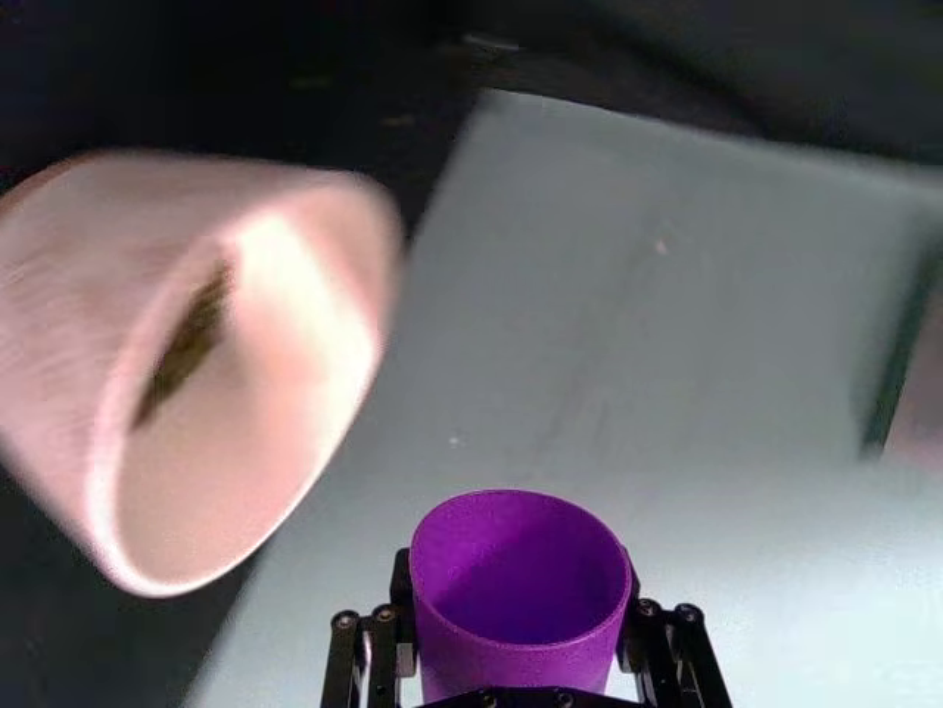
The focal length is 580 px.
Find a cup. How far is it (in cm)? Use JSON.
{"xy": [516, 583], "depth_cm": 16.1}
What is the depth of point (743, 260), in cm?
72.3
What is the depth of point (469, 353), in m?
0.740
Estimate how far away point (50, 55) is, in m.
0.154
